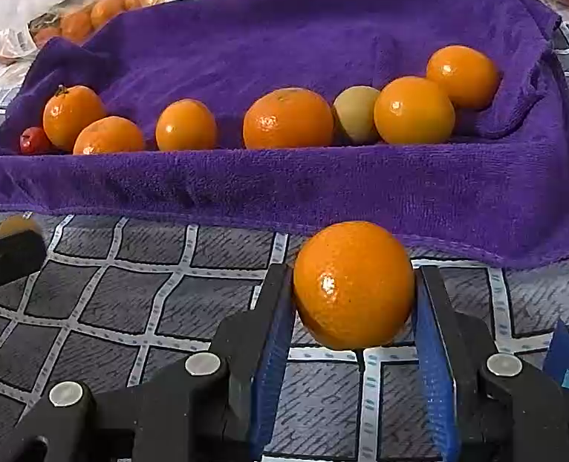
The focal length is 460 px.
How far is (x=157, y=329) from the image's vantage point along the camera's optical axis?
0.174m

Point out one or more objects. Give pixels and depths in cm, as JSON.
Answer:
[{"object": "orange", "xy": [353, 284], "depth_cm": 10.5}, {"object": "yellowish fruit", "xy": [358, 113], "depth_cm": 19.9}]

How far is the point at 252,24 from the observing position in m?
0.330

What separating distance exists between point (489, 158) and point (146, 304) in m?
0.145

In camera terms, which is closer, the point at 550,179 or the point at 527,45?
the point at 550,179

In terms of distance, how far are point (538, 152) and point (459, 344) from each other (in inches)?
3.50

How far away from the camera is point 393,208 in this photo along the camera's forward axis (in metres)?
0.164

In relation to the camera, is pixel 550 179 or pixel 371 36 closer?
pixel 550 179

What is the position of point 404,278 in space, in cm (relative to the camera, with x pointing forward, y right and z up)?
(10.8, 2.9, -1.2)

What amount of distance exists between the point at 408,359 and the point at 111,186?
153 millimetres

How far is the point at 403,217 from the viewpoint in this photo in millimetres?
164

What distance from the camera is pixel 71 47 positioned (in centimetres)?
31.6

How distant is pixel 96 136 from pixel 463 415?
0.722ft

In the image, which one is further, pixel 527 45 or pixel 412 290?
pixel 527 45

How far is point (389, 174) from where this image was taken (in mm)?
158

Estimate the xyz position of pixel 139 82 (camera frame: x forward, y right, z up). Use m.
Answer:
(0.327, -0.115, 0.110)

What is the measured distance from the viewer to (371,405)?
0.134 m

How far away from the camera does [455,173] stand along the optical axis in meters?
0.148
